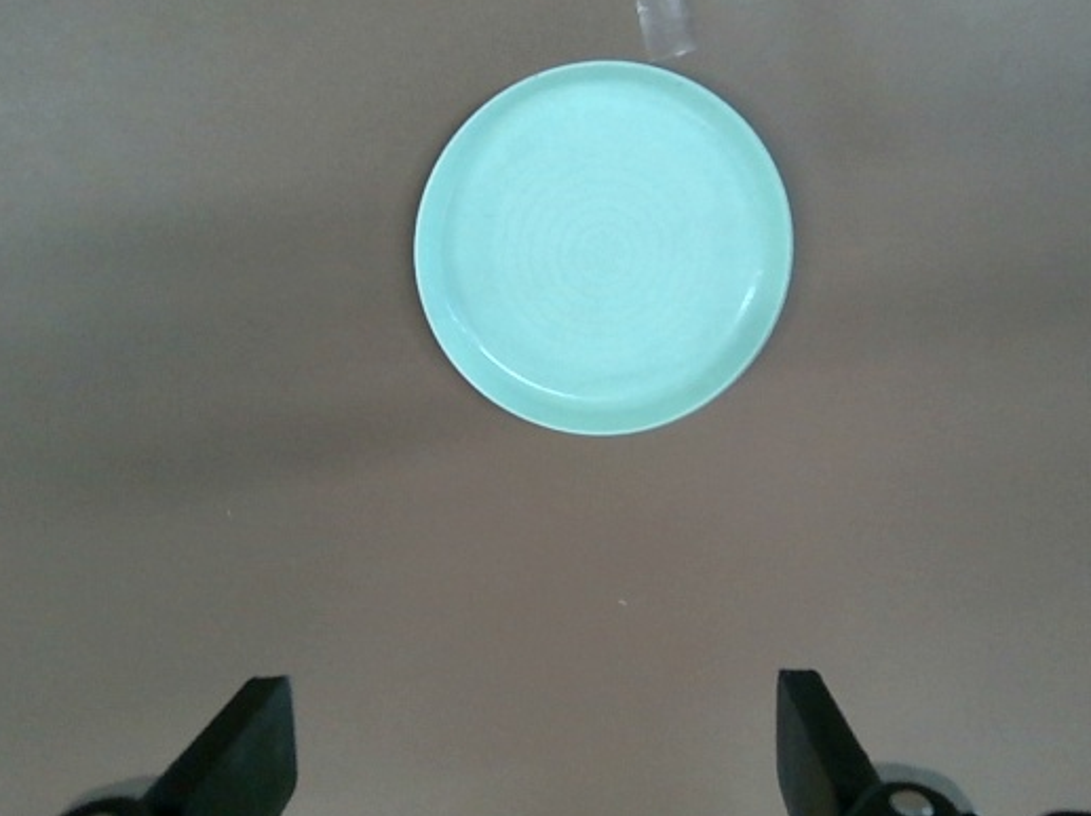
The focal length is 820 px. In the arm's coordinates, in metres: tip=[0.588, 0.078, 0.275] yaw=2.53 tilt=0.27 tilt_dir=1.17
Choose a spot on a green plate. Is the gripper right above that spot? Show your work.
Green plate: pixel (604, 249)
Spot straight below the gripper: (538, 317)
Error right in the image: about 0.035 m
Error up in the image: about 0.034 m
Image right, in the arm's axes = (cos(yaw), sin(yaw)) = (cos(2.53), sin(2.53)) = (-0.819, 0.574)
Image up, in the arm's axes = (-sin(yaw), cos(yaw)) = (-0.574, -0.819)
Move = error right * image right + error up * image up = 0.035 * (-0.819, 0.574) + 0.034 * (-0.574, -0.819) = (-0.048, -0.008) m
New position = tip + move = (0.588, 0.078) + (-0.048, -0.008) = (0.540, 0.070) m
Length of the move = sqrt((-0.048)^2 + (-0.008)^2) = 0.049 m
Lined up (within 0.02 m)? 0.049 >= 0.02, so no
